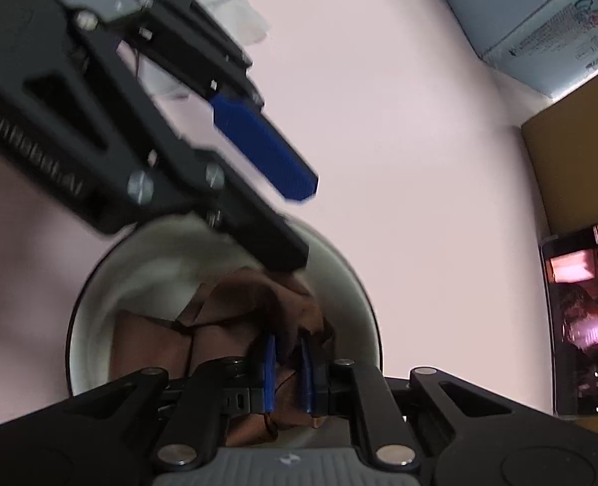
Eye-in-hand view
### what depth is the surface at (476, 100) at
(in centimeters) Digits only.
33.5

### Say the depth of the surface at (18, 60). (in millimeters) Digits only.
65

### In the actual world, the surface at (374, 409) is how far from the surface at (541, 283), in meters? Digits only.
0.318

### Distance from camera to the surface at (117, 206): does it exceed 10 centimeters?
no

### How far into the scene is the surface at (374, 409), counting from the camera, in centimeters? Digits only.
7.2

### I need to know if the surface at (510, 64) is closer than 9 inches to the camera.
no

